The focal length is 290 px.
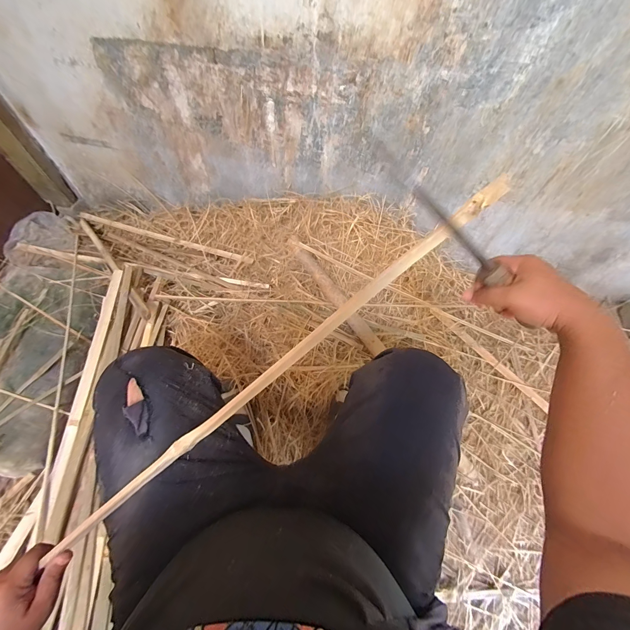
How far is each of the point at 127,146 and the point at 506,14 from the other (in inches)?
39.61

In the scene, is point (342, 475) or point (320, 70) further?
point (320, 70)

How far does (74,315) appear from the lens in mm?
810

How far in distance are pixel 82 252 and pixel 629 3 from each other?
4.901 ft

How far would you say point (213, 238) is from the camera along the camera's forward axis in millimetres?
1002

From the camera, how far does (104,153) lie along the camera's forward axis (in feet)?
3.085

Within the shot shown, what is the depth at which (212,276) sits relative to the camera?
909mm

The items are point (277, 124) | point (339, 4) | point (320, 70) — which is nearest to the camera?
point (339, 4)

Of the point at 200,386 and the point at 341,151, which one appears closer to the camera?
the point at 200,386

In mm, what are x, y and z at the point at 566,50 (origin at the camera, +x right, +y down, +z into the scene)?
(453, -477, 530)

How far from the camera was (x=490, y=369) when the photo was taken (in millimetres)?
871

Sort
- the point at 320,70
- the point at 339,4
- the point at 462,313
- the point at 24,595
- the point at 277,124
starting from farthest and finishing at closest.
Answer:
the point at 462,313 > the point at 277,124 > the point at 320,70 > the point at 339,4 > the point at 24,595

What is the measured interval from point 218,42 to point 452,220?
65.4 cm

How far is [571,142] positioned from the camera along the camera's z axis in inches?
25.47

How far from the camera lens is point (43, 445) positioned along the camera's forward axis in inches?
26.86

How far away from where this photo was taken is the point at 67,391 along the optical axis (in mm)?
734

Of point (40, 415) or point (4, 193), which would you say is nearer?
point (40, 415)

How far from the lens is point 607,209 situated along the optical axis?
755 millimetres

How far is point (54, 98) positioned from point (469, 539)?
1.552 m

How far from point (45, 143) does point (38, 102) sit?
145 millimetres

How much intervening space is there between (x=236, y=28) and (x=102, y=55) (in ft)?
1.139

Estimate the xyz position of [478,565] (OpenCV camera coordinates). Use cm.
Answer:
(37.4, 57.4, 67.3)

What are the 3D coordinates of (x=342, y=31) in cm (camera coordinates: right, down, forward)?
(5.4, -55.4, 57.5)
